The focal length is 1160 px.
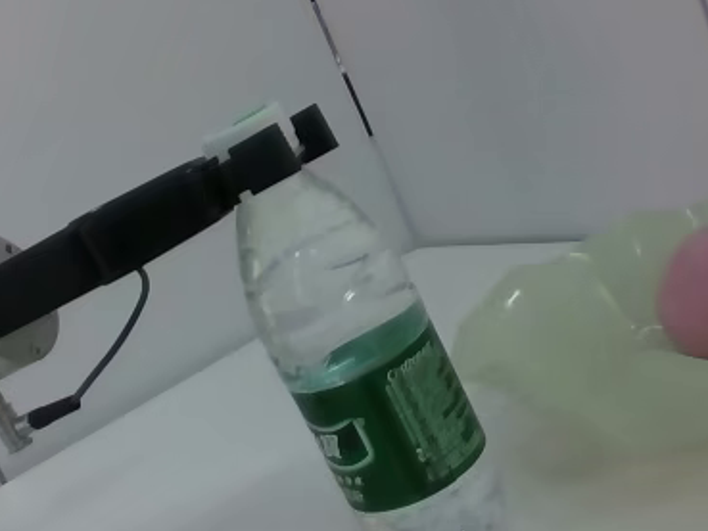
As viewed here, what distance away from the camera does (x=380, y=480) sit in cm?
43.6

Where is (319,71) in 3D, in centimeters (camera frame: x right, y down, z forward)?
(-2.9, -16.5, 99.3)

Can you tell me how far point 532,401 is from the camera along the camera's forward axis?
0.579 m

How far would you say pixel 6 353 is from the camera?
1.476 feet

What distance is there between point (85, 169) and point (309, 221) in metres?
0.525

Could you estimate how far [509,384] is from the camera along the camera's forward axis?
1.888ft

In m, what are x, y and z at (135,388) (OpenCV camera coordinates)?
(-0.176, 0.099, 0.931)

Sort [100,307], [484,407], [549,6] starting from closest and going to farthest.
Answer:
[484,407]
[549,6]
[100,307]

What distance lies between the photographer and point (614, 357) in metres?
0.567

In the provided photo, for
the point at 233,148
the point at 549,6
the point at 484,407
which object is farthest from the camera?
the point at 549,6

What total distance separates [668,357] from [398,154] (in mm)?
496

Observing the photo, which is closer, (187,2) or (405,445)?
(405,445)

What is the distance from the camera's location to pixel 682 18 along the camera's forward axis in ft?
2.194

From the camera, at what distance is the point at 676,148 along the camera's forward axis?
721 millimetres

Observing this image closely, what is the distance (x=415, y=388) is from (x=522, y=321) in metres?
0.179

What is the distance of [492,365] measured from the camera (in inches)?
22.81

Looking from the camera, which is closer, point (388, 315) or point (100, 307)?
point (388, 315)

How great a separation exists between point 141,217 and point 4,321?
69mm

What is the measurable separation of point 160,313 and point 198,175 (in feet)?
1.756

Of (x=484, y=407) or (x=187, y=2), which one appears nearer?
(x=484, y=407)

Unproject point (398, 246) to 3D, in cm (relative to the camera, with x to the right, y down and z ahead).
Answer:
(3.9, -1.7, 103.3)

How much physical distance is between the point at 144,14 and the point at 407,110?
0.728 ft

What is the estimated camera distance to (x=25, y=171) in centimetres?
88.4
